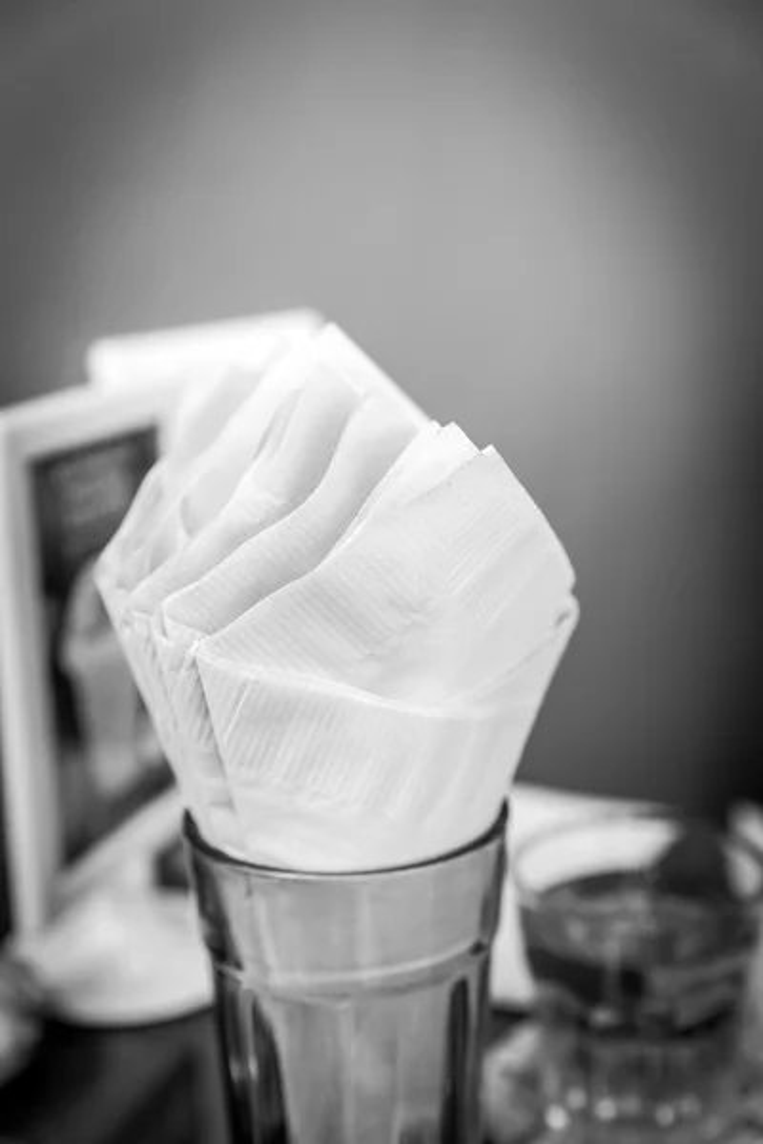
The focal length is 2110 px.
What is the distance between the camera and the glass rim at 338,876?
19.5 inches.
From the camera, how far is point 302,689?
18.8 inches.
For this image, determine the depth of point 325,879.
19.4 inches.
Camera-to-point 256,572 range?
19.5 inches.
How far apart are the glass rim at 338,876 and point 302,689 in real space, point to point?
1.9 inches.
